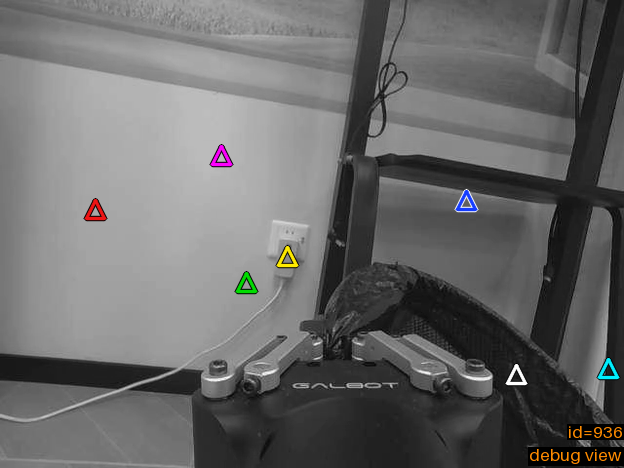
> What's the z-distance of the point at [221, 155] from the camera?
33.2 inches
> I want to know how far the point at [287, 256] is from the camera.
33.6 inches
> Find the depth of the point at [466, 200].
36.2 inches
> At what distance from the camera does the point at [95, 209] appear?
32.6 inches
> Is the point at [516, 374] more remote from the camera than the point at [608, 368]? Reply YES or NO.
NO
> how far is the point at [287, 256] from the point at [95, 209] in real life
16.9 inches
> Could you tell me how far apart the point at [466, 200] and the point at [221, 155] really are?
22.9 inches
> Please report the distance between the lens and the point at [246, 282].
34.9 inches
